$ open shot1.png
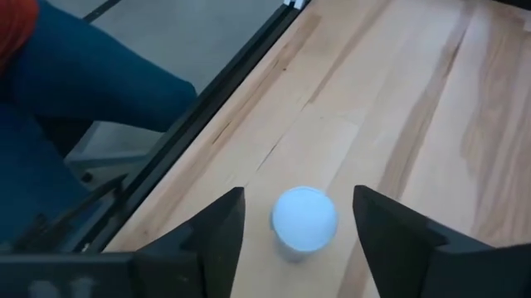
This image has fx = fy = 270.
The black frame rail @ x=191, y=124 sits 19.9 cm from the camera.
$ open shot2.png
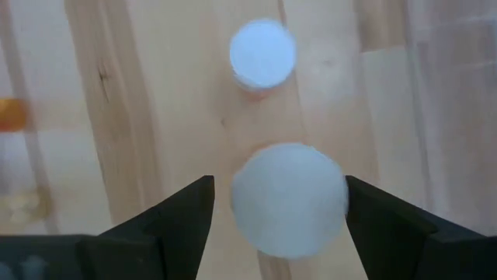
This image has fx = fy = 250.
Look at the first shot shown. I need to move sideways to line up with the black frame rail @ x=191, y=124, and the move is 6.7 cm left.
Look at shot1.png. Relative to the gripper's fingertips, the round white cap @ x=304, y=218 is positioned 0.4 cm right, 0.6 cm down and 0.7 cm back.
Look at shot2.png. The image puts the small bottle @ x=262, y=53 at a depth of 10.5 cm.
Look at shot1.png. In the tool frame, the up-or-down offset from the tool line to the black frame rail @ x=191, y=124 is 0.4 cm up.
